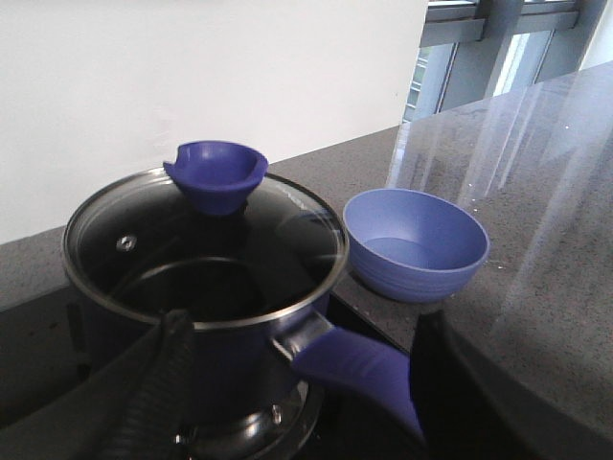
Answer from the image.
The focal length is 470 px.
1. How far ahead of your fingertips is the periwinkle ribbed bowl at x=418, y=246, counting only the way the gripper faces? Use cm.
Approximately 38.9 cm.
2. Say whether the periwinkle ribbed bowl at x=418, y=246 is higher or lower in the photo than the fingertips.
In the photo, the periwinkle ribbed bowl at x=418, y=246 appears higher than the fingertips.
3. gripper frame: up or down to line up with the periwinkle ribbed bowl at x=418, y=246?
You'd move down.
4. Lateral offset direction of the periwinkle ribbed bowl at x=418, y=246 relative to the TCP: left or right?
Right, as far as I can tell.
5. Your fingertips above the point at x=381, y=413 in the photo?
Yes.
